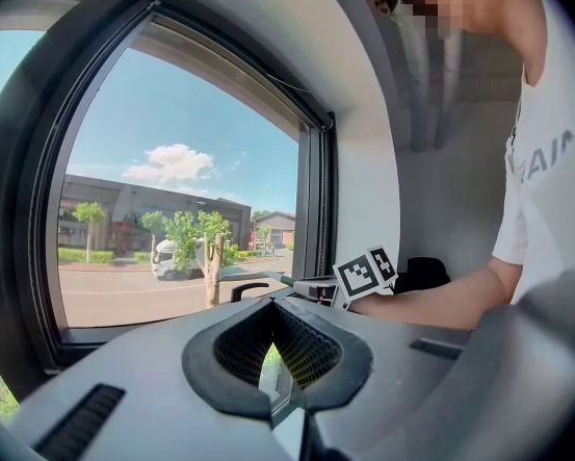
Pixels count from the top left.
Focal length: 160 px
Measured from the camera, point 237,109 is 43.8 centimeters away.
Relative to the camera, point 286,210 sits at a depth of 68.2 centimeters.
Point 309,223 sits 71.0 centimeters from the camera.
